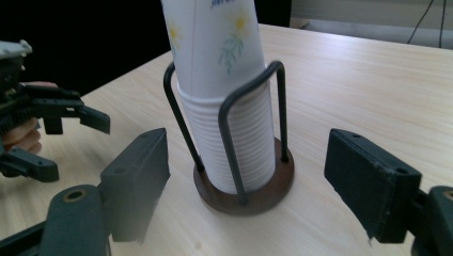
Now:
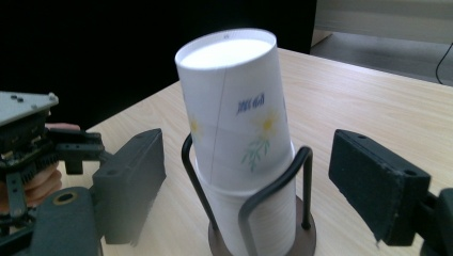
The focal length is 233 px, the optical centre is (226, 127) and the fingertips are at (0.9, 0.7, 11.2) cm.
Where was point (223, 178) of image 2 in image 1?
[203, 85]
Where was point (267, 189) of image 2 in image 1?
[242, 88]
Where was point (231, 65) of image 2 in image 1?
out of view
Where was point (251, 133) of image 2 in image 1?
[225, 30]
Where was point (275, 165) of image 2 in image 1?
[249, 70]
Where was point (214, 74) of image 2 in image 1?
out of view
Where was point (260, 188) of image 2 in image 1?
[236, 88]
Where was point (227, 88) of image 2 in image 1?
out of view
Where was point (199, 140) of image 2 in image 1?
[178, 45]
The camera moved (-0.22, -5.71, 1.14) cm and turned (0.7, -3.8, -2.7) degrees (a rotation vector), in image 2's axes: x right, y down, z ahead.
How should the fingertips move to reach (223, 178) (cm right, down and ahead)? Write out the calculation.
Same point in image 1: (203, 85)
Lens distortion: small
With the camera's turn undone = (203, 85) rotated by (-0.7, 3.8, 2.7) degrees = (220, 87)
Disparity in y = 87 - 178 = -91 px
Pixels from centre = 87 - 127 = -40 px
Depth = (focal length × move down - pixels from centre × move ahead) / disparity = (233 × (-5.71) - (-40) × 1.14) / (-91) = (-1330.43 - (-45.6)) / (-91) = -1284.83 / (-91) = 14.1 cm
Right of the camera = (x - centre x) × depth / focal length = (223 - 226) × 14.1 / 233 = -0.2 cm
Down from the camera = (y - centre y) × depth / focal length = (178 - 127) × 14.1 / 233 = 3.1 cm
Offset = (right, down, depth) - fingertips = (-0.2, 3.1, 14.1) - (0.9, 0.7, 11.2) = (-1.1, 2.4, 2.9) cm
Between the fingers? no
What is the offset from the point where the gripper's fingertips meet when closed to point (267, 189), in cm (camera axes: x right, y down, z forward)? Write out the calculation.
Same point in image 1: (242, 88)
Lens distortion: small
With the camera's turn undone = (242, 88) rotated by (-0.7, 3.8, 2.7) degrees = (259, 92)
Disparity in y = 92 - 189 = -97 px
Pixels from centre = 92 - 127 = -35 px
Depth = (focal length × move down - pixels from centre × move ahead) / disparity = (233 × (-5.71) - (-35) × 1.14) / (-97) = (-1330.43 - (-39.9)) / (-97) = -1290.53 / (-97) = 13.3 cm
Right of the camera = (x - centre x) × depth / focal length = (267 - 226) × 13.3 / 233 = 2.3 cm
Down from the camera = (y - centre y) × depth / focal length = (189 - 127) × 13.3 / 233 = 3.5 cm
Offset = (right, down, depth) - fingertips = (2.3, 3.5, 13.3) - (0.9, 0.7, 11.2) = (1.4, 2.8, 2.1) cm
Between the fingers? no
